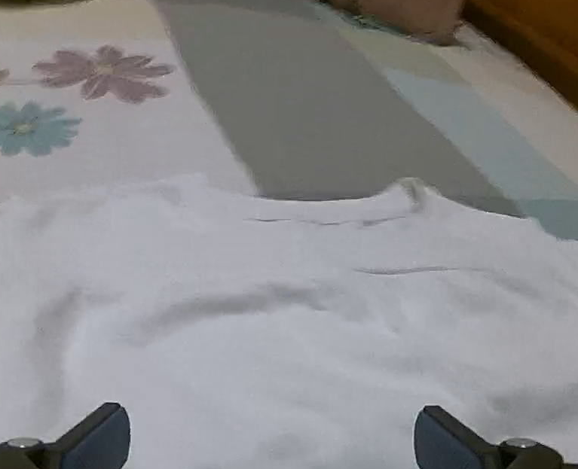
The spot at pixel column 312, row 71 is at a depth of 0.54 metres.
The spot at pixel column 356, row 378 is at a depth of 0.23 metres.
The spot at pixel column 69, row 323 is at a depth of 0.21 metres.
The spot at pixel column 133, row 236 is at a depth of 0.27 metres.
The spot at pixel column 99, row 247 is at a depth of 0.25 metres.
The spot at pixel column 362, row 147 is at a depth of 0.45 metres.
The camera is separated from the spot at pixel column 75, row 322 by 0.21 metres.
